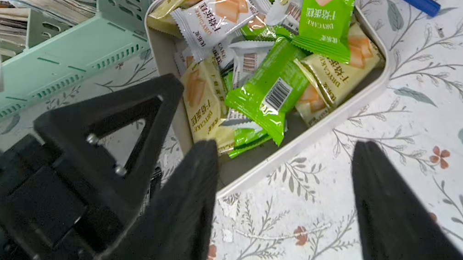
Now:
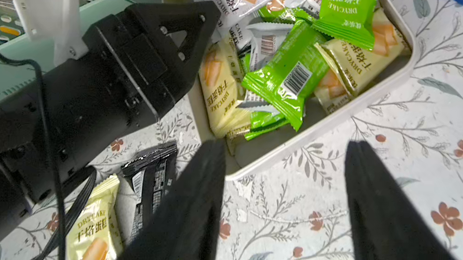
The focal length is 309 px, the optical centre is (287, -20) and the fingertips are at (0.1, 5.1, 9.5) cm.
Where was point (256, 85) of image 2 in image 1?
[238, 103]
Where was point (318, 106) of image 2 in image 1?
[300, 120]
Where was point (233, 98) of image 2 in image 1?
[216, 117]
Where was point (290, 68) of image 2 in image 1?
[271, 84]
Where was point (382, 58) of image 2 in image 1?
[358, 70]
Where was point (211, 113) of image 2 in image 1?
[195, 134]
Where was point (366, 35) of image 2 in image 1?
[342, 50]
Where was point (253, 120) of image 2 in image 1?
[236, 138]
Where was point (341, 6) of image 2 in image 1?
[318, 22]
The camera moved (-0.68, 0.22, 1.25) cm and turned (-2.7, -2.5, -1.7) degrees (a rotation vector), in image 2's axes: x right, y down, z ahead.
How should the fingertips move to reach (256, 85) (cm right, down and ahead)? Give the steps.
Match in image 1: (238, 103)
Lens distortion: small
With the camera's turn undone = (238, 103) rotated by (2.7, 2.5, 1.7) degrees = (249, 84)
Parallax in x = 249 - 256 = -7 px, too small to triangulate
Depth ≈ 24.3 cm
Right of the camera ≈ -2.5 cm
Down from the camera ≈ 7.7 cm
Offset = (right, down, depth) - fingertips = (-2.5, 7.7, 24.3) - (0.1, 5.1, 9.5) = (-2.6, 2.6, 14.8) cm
Between the fingers? no
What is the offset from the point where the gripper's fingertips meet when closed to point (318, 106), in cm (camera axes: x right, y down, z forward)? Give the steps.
Match in image 1: (300, 120)
Lens distortion: small
With the camera's turn undone = (300, 120) rotated by (2.7, 2.5, 1.7) degrees = (309, 104)
Parallax in x = 309 - 318 = -9 px, too small to triangulate
Depth ≈ 27.3 cm
Right of the camera ≈ 2.7 cm
Down from the camera ≈ 10.4 cm
Offset = (right, down, depth) - fingertips = (2.7, 10.4, 27.3) - (0.1, 5.1, 9.5) = (2.6, 5.3, 17.8) cm
Between the fingers? no
